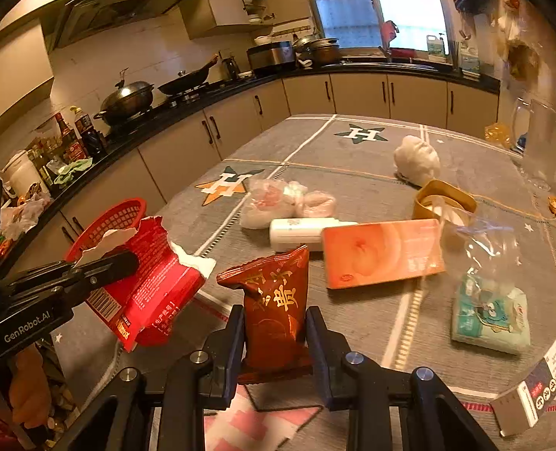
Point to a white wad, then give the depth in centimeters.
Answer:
(417,165), 24.3 centimeters

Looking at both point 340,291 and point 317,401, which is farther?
point 340,291

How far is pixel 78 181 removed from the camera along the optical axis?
0.606m

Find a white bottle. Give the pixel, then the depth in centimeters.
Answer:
(301,233), 20.0 centimeters

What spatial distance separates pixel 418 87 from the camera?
3.362 feet

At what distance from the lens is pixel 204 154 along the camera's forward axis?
1.098 m

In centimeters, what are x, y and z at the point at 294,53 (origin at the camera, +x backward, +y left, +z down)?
(-141.2, -12.7, -128.2)

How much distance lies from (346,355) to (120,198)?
0.960m

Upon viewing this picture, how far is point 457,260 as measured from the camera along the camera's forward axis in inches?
5.94

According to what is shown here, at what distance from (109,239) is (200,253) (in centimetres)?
11.7

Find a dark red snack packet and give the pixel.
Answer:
[278, 304]

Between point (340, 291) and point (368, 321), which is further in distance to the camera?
point (340, 291)

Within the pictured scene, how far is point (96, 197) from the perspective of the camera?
2.248ft

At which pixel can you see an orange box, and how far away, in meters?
(383, 254), 0.165 meters

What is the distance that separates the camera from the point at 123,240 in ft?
0.476

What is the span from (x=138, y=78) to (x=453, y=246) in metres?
1.685

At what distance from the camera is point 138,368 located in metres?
0.148

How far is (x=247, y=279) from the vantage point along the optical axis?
0.362 ft

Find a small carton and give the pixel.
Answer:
(537, 389)

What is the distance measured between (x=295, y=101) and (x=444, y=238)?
5.355 feet

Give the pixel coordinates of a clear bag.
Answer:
(487,242)

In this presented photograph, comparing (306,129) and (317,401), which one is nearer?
(317,401)

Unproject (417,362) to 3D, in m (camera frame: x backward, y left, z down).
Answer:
(-0.120, -0.096, 0.090)
